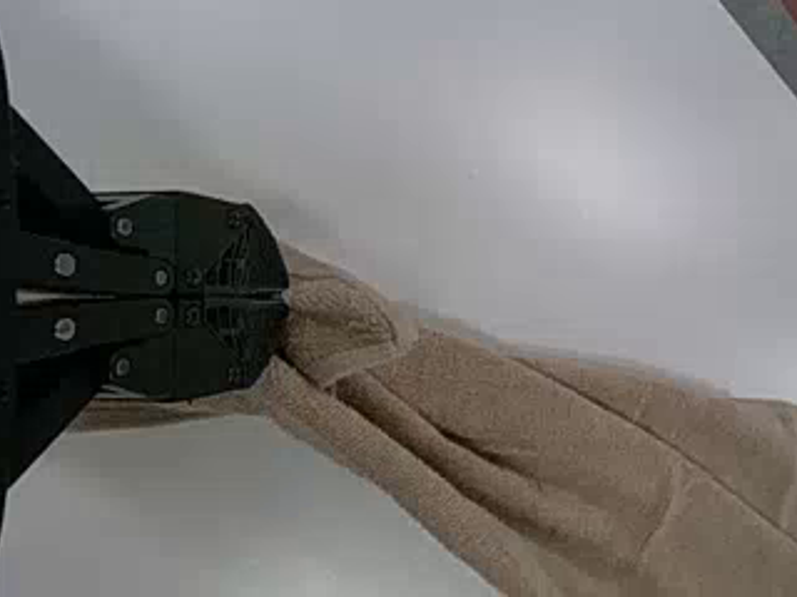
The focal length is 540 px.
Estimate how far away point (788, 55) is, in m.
1.980
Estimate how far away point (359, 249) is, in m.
0.282
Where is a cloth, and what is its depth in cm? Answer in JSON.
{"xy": [601, 478], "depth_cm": 34.0}
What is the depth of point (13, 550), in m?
0.207
